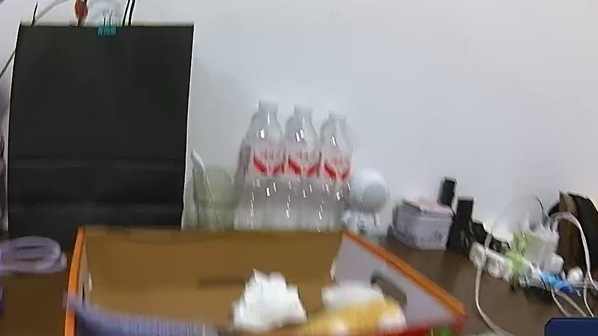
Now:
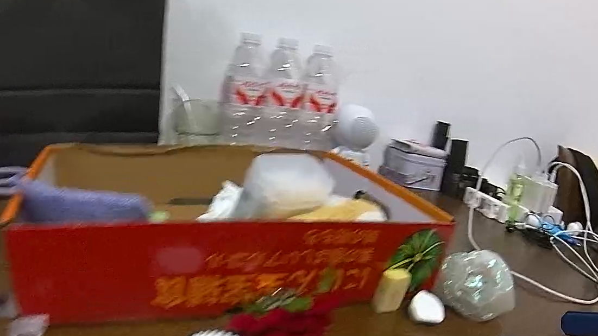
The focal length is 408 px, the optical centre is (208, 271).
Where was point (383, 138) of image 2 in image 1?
[393, 199]
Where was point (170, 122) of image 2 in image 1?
[190, 191]
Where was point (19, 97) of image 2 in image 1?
[42, 169]
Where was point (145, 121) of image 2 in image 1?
[169, 195]
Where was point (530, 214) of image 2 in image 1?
[533, 268]
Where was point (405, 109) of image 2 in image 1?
[414, 169]
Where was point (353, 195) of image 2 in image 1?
[370, 280]
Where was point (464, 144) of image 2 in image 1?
[470, 203]
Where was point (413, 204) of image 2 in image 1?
[428, 292]
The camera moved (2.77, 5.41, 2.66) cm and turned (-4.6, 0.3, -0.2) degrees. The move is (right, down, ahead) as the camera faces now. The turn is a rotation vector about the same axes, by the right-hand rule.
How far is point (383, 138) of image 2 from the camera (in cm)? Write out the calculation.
Same point in image 1: (393, 199)
Lens distortion: too large to triangulate
Depth ~ 71.7 cm
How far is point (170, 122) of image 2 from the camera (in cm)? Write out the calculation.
Same point in image 1: (190, 191)
Lens distortion: too large to triangulate
Depth ~ 62.2 cm
